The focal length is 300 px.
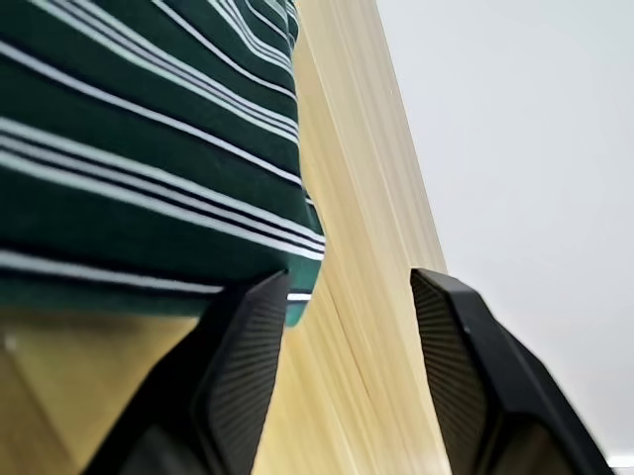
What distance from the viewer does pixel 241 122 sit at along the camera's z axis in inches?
4.61

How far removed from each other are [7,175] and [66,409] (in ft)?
0.189

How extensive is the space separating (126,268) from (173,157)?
0.120 ft

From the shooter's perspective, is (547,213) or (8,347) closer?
(8,347)

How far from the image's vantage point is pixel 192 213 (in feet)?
0.309

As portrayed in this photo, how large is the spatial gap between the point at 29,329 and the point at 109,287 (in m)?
0.018

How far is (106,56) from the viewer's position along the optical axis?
8.9cm

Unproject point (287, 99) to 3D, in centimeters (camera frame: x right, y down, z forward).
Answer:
(-1.6, -7.6, 14.7)

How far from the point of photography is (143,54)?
0.091 m

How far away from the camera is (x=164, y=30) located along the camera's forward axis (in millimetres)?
99

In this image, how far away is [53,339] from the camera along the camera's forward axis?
0.242 ft

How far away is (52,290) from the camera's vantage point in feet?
0.223

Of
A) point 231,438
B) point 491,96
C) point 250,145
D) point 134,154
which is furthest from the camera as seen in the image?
point 491,96

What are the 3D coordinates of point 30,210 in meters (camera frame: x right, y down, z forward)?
(-0.063, -0.010, 0.065)

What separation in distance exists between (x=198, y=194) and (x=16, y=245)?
46 millimetres

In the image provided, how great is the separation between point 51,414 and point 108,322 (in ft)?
0.080

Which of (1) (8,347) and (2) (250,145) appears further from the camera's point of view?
(2) (250,145)

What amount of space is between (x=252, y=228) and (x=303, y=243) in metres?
0.026

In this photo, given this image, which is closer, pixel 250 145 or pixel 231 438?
pixel 231 438

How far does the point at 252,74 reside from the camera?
0.130 meters

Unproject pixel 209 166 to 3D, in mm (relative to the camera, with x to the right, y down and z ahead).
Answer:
(-37, -29, 101)

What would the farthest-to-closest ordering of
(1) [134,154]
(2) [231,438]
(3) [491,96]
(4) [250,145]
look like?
(3) [491,96]
(4) [250,145]
(1) [134,154]
(2) [231,438]

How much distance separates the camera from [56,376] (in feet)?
0.245
